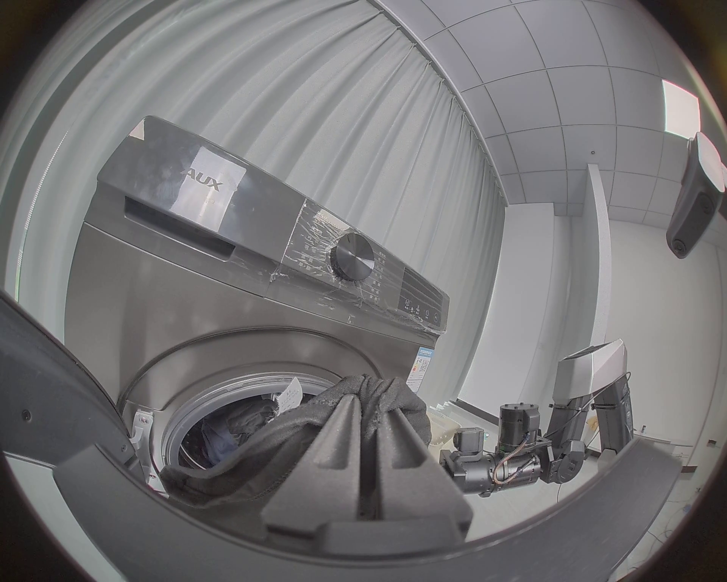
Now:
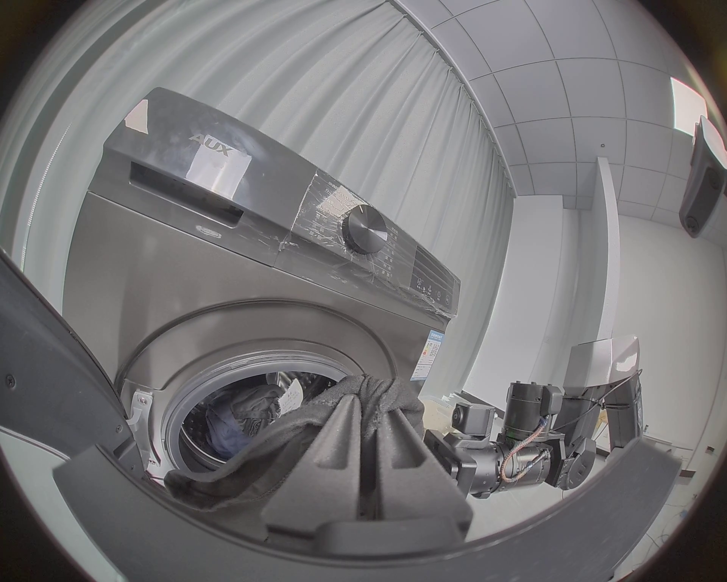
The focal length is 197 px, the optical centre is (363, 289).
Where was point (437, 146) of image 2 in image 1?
[428, 158]
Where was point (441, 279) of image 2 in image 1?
[429, 298]
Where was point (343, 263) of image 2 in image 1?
[332, 291]
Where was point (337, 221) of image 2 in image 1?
[326, 251]
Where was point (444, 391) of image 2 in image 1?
[438, 400]
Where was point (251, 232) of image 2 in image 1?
[242, 264]
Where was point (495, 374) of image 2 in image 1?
[490, 383]
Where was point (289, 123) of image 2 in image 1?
[279, 142]
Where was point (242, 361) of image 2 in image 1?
[237, 383]
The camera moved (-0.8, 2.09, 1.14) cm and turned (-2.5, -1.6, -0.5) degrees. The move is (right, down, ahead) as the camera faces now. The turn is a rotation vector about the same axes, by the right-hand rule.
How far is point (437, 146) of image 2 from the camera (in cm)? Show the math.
Same point in image 1: (428, 158)
Lens distortion: too large to triangulate
Depth ~ 110.3 cm
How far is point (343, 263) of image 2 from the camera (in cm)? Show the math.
Same point in image 1: (332, 291)
Lens distortion: small
Without the rotation = (332, 291) rotated by (2.5, 1.6, 0.5) degrees = (338, 282)
Disparity in y = 282 - 263 = 19 px
Pixels from centre = 282 - 289 = -7 px
Depth = (focal length * move down - pixels from centre * move ahead) / disparity = (197 * 2.09 - (-7) * 1.14) / 19 = (411.73 - (-7.98)) / 19 = 419.71 / 19 = 22.1 cm
